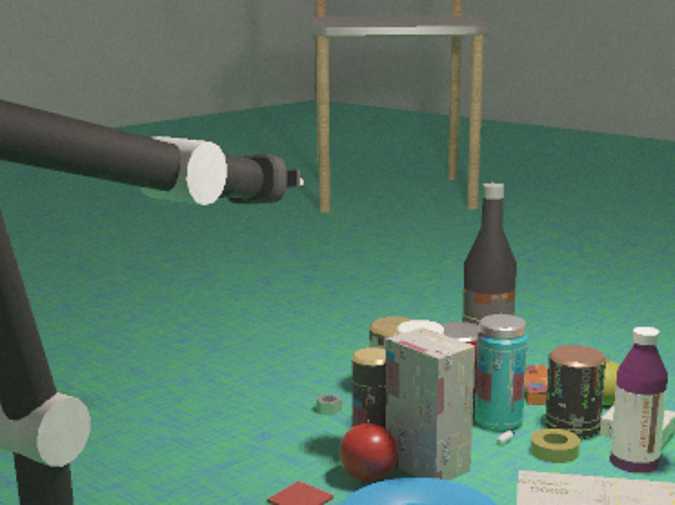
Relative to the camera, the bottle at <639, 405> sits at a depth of 1.22 m.
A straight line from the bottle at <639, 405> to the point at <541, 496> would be 0.16 m long.
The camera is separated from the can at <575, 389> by 1.32 m.
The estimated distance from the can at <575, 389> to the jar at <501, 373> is 0.10 m.
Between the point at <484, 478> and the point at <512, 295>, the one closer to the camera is the point at <484, 478>.
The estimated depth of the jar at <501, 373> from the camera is 1.34 m.
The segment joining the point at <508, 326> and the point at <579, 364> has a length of 0.10 m.
